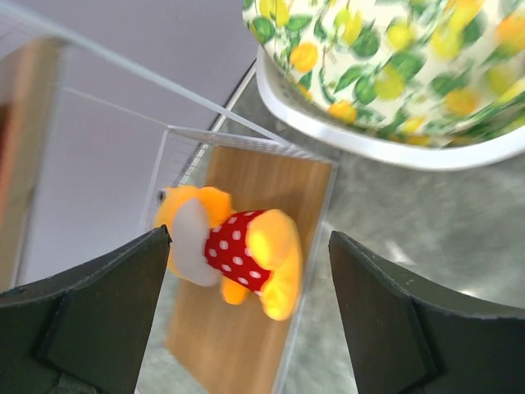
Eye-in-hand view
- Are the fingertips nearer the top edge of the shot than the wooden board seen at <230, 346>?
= yes
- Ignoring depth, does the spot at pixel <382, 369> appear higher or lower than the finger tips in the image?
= lower
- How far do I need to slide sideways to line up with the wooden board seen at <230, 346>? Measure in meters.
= 0.029 left
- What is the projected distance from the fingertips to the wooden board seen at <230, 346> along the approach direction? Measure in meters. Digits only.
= 0.020
